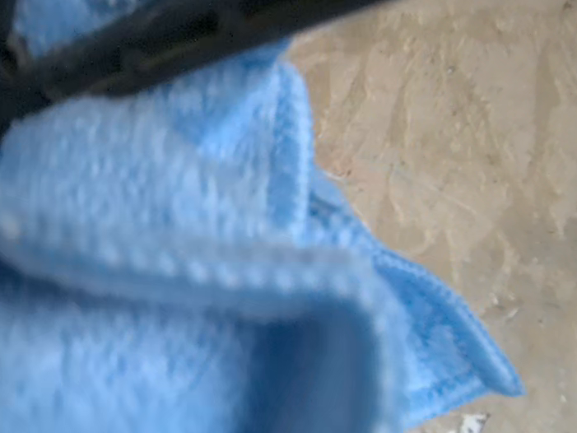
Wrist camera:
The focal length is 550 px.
Who's farther from the camera here, the spot at (554, 414) or the spot at (123, 104)?
Answer:
spot at (554, 414)
What is the true 3D distance from the spot at (38, 82) to the spot at (441, 138)? Answer in centimeters. No need to be exact. Leave out the unit.
Answer:
12
Is the spot at (484, 322) set back farther from the camera than the spot at (38, 82)?
Answer:
Yes
